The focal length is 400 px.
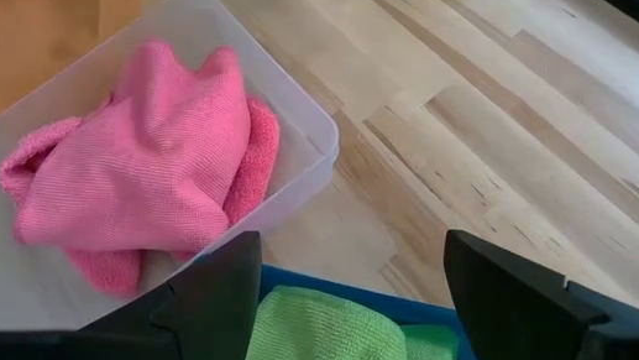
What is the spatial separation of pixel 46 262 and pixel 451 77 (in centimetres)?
36.6

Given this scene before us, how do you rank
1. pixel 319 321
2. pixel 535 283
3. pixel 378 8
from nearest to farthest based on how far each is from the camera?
pixel 535 283, pixel 319 321, pixel 378 8

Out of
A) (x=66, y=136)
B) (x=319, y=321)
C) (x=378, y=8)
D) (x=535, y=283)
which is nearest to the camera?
(x=535, y=283)

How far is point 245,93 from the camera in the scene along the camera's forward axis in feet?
1.001

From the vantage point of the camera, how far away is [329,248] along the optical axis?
304 mm

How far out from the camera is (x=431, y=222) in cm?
30.2

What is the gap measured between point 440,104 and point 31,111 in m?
0.320

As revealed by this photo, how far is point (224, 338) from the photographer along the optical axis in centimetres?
7.6

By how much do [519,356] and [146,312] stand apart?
6.6 centimetres

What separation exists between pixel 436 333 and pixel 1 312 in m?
0.327

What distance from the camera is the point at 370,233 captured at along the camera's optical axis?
0.304 meters

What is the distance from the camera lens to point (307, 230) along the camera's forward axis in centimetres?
31.0

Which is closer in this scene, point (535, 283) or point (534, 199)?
point (535, 283)

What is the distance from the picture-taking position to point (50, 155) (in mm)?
264

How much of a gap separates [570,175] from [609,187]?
28 millimetres

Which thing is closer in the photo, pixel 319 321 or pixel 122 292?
pixel 319 321

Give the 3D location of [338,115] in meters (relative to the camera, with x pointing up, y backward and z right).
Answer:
(0.054, -0.339, 0.016)

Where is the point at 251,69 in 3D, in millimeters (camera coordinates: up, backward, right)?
(87, -318, -54)

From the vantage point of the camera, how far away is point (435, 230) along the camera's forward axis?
11.81 inches

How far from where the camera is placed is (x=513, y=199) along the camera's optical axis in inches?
11.85

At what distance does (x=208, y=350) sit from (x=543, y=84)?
346 millimetres

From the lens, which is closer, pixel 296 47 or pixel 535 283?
pixel 535 283

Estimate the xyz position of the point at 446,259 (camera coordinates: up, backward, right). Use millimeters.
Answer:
(-21, -107, 34)
